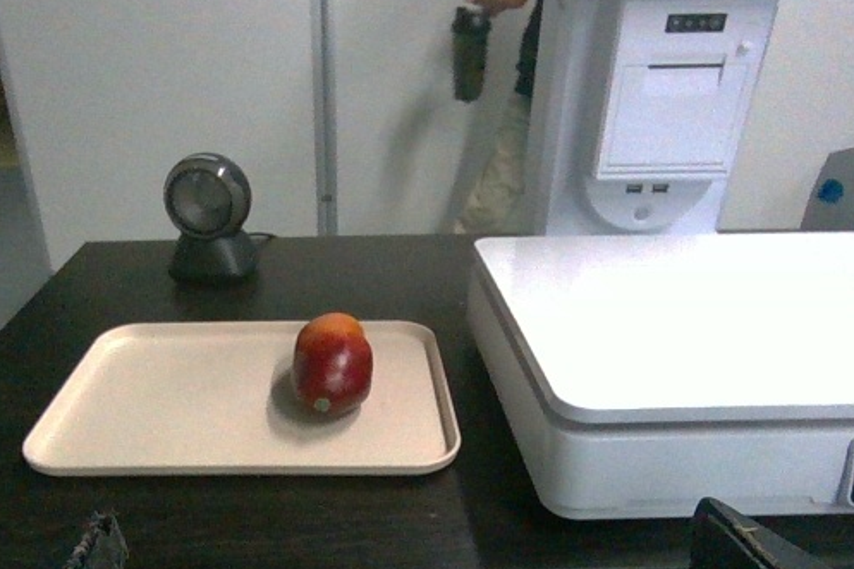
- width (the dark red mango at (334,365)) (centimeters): 5.9
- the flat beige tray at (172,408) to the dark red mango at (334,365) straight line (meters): 0.136
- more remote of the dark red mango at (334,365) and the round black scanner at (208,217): round black scanner
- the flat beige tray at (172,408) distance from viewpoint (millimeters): 537
